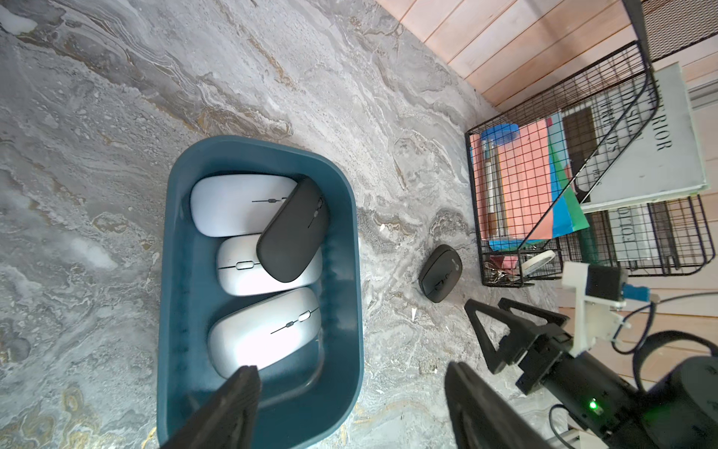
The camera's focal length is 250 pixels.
Q: For the next grasp on the dark mouse located at column 439, row 275, shift left or shift right?
A: Going by the photo, right.
Q: What tool-frame translation puts the tip on the dark teal storage box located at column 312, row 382 in centimeters?
A: 4.4 cm to the left, 18.0 cm down and 11.5 cm forward.
Q: Estimate depth: the dark mouse located at column 439, row 275. Measure in centimeters.
A: Its depth is about 38.8 cm.
